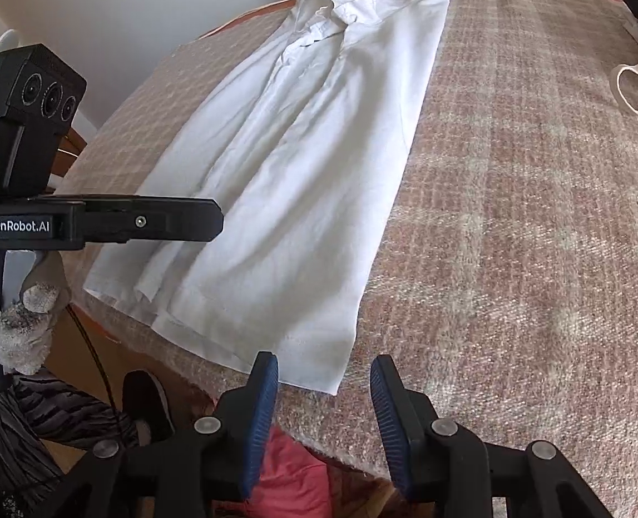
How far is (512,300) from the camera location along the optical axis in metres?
0.127

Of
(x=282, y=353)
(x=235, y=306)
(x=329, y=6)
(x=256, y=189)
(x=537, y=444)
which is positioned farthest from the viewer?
(x=329, y=6)

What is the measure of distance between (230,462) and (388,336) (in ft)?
0.295

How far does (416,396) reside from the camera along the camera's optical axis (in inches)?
3.56

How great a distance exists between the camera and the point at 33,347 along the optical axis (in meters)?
0.151

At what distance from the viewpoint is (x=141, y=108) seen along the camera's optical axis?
1.577ft

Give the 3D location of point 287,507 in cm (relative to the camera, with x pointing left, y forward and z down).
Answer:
(4.5, 40.3, 36.1)

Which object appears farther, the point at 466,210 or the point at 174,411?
the point at 174,411

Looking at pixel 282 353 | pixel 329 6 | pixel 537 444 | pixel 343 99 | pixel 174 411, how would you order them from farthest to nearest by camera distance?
pixel 174 411
pixel 329 6
pixel 343 99
pixel 282 353
pixel 537 444

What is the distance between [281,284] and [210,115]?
8.32 inches

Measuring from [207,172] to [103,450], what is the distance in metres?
0.227

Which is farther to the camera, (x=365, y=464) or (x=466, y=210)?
(x=466, y=210)

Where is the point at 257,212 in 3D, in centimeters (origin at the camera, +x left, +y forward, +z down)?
(3.3, 18.2, -2.5)

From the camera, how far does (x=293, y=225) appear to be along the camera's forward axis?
0.177 m

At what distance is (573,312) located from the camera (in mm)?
112

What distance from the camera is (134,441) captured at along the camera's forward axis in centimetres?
44.1

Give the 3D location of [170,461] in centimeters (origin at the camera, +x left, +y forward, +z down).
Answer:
(3.2, 6.0, 4.4)

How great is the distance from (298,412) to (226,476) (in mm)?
81

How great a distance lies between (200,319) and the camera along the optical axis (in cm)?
17.2

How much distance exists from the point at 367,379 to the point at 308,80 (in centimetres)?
25.3

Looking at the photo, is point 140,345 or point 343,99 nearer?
point 140,345

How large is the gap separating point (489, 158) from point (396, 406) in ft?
0.476

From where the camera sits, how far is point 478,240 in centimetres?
14.6
